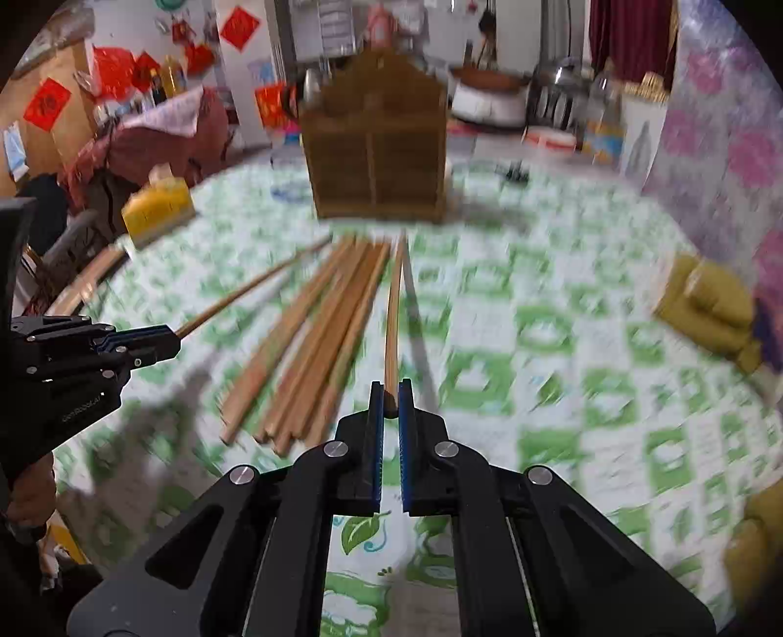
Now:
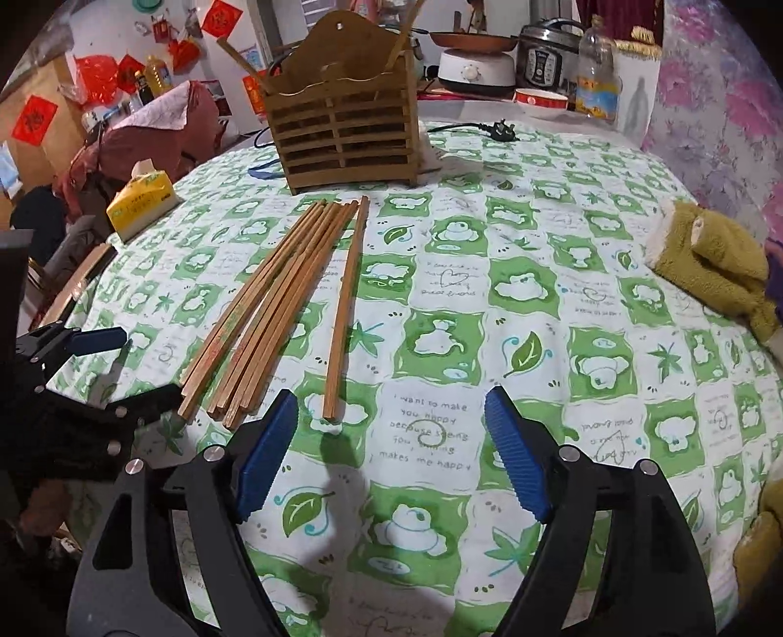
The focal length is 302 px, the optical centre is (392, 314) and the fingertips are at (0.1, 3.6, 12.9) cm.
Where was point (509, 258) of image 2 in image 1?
[532, 304]
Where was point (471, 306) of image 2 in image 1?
[502, 347]
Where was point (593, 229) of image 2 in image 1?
[602, 276]
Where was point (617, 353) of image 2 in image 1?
[622, 388]
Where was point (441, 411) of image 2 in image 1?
[482, 438]
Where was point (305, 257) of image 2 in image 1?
[343, 289]
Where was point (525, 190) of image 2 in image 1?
[542, 236]
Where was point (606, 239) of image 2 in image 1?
[613, 286]
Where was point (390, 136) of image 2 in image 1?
[422, 178]
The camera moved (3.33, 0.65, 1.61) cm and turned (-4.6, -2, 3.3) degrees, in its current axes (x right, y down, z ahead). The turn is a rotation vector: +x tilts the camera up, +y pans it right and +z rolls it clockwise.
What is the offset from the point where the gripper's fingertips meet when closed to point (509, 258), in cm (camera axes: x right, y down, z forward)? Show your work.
Match in image 1: (532, 304)
Lens distortion: too large to triangulate
Estimated depth ~ 18.9 cm
Right of the camera ~ 7.8 cm
Down from the camera ~ -3.7 cm
From the fingertips = (right, down, depth) - fingertips = (7.8, -3.7, 18.9) - (0.1, 3.6, 12.9) = (7.7, -7.3, 6.0) cm
Would closing now pinch that exact spot? no
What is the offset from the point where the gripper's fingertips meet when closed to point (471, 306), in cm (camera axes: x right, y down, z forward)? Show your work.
Match in image 1: (502, 347)
Lens distortion: too large to triangulate
Estimated depth ~ 16.6 cm
Right of the camera ~ 4.5 cm
Down from the camera ~ -0.4 cm
From the fingertips = (right, down, depth) - fingertips = (4.5, -0.4, 16.6) - (0.1, 3.6, 12.9) = (4.4, -4.0, 3.7) cm
Would closing now pinch that exact spot? no
